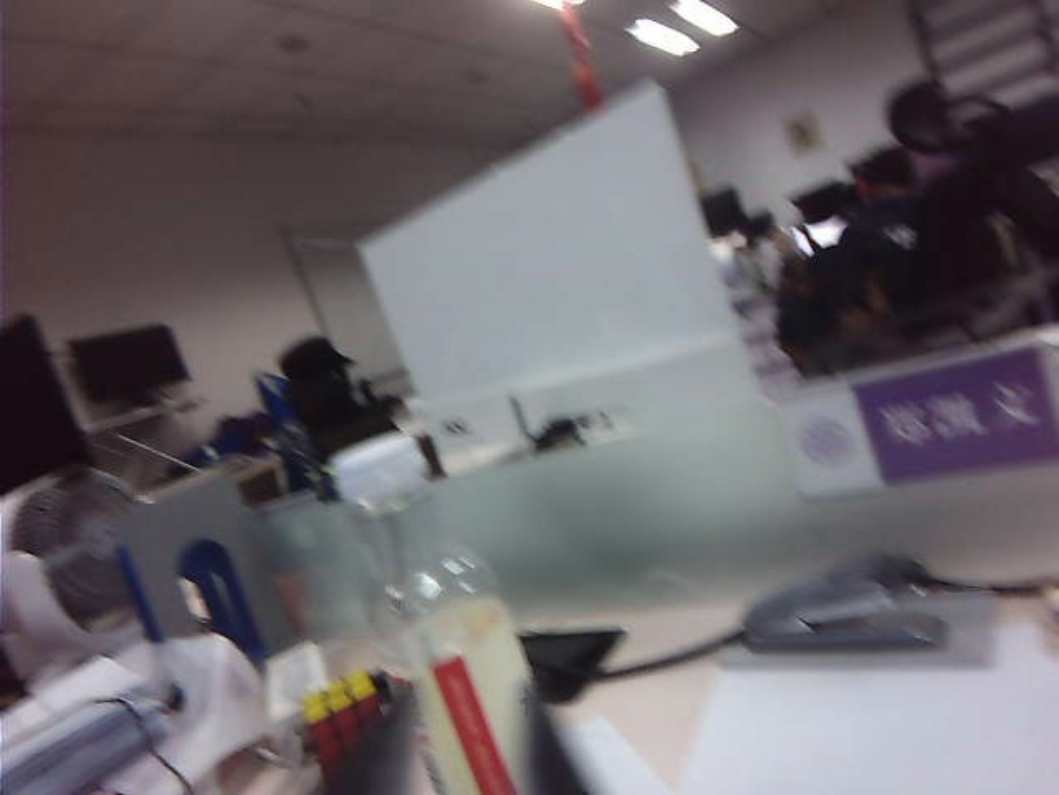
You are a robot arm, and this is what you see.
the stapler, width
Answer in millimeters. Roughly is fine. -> Just about 57 mm.
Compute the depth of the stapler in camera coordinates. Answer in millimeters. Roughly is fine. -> That's 517 mm.
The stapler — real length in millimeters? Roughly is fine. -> It's 119 mm long.
